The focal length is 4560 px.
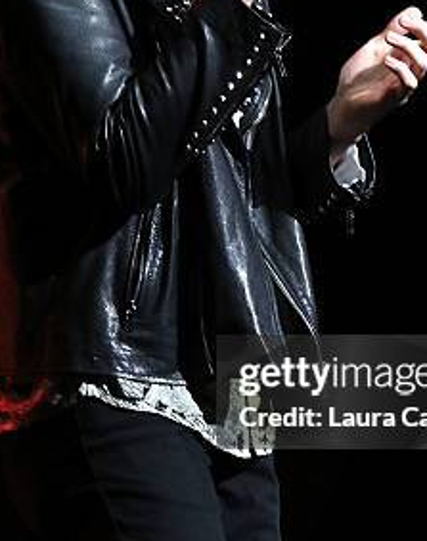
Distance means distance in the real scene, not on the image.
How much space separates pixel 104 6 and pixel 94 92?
21cm

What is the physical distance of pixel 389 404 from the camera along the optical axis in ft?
20.8

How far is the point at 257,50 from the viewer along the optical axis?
4.76 metres

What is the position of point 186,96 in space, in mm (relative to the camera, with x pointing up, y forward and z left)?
(179, 4689, 28)

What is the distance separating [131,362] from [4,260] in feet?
0.79

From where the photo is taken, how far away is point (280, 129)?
533 cm

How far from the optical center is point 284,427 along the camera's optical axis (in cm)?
592

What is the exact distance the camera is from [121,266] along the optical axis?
16.0 feet

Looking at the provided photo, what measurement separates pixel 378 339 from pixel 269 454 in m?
1.36

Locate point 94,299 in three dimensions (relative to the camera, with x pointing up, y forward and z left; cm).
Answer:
(-3, 481, 13)

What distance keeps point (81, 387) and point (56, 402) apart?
0.04 meters

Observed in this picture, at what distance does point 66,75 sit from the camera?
4.70m

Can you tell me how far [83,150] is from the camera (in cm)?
467

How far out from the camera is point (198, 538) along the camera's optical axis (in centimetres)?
471

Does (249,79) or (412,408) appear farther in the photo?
(412,408)

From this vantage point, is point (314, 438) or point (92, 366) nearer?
point (92, 366)

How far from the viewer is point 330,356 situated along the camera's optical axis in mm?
6190

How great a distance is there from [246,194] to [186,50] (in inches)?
19.4

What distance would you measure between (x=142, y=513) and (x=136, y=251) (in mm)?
345

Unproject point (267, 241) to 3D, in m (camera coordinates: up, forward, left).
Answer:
(0.03, 5.19, -0.06)

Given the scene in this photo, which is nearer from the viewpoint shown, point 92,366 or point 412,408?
point 92,366
